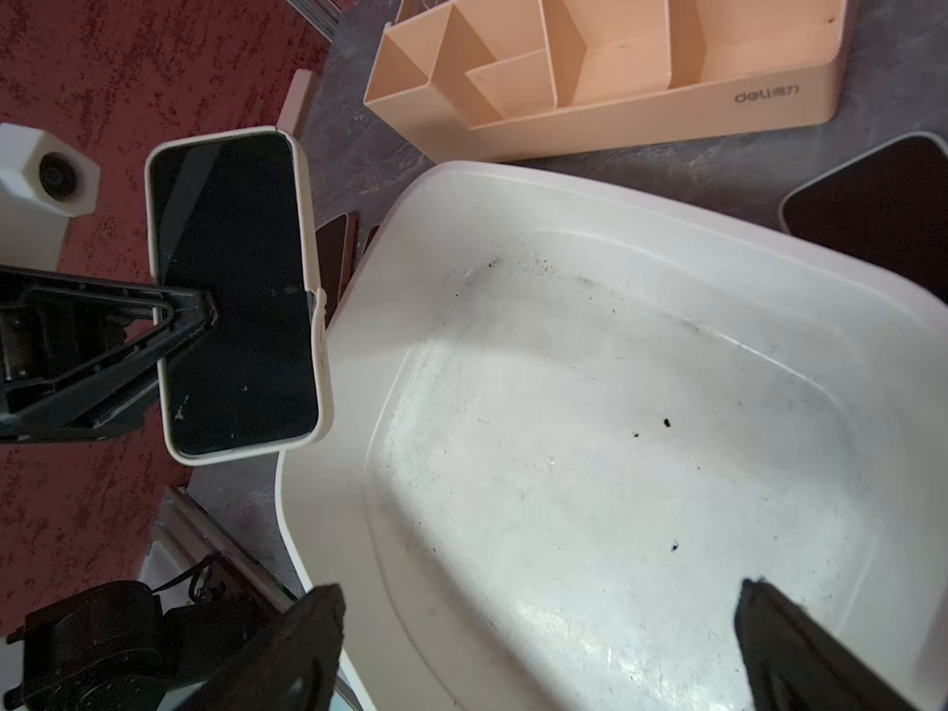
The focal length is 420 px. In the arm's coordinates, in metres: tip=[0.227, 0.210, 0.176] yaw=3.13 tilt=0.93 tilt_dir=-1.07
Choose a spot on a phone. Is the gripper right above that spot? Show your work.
Phone: at (245, 402)
Where the gripper would land: (705, 556)
Offset right in the picture ≈ -0.164 m
Offset up in the picture ≈ 0.065 m
Picture right, in the arm's axes = (cos(yaw), sin(yaw)) = (cos(3.13), sin(3.13)) = (-1.000, 0.012)
Picture up, in the arm's axes = (-sin(yaw), cos(yaw)) = (-0.012, -1.000)
Move = offset right × picture right + offset up × picture up = -0.164 × (-1.000, 0.012) + 0.065 × (-0.012, -1.000) = (0.163, -0.067) m
New position = tip + move = (0.227, 0.210) + (0.163, -0.067) = (0.390, 0.143) m
Distance to move = √(0.163² + (-0.067)²) = 0.176 m
Lined up (within 0.02 m)? 0.176 ≥ 0.02, so no
